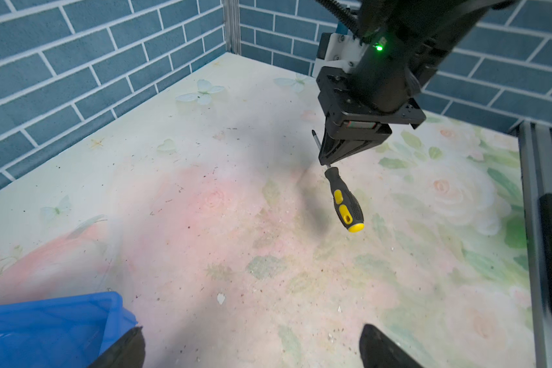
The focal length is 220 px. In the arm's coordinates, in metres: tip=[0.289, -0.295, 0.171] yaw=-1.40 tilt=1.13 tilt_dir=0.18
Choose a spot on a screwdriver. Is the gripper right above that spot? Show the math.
Screwdriver: at (348, 208)
Where the gripper would land: (250, 360)
Offset right in the picture ≈ 0.113 m
Offset up in the picture ≈ 0.131 m
Picture right, in the arm's axes = (cos(yaw), sin(yaw)) = (cos(-1.40), sin(-1.40)) = (0.170, -0.985)
Picture up, in the arm's axes = (-sin(yaw), cos(yaw)) = (0.985, 0.170)
Move = offset right × picture right + offset up × picture up = 0.113 × (0.170, -0.985) + 0.131 × (0.985, 0.170) = (0.148, -0.089) m
Goal = tip + move = (0.289, -0.295) + (0.148, -0.089) = (0.437, -0.384) m
Length of the move = √(0.148² + (-0.089)²) = 0.173 m
Lined up (within 0.02 m)? 0.173 ≥ 0.02, so no
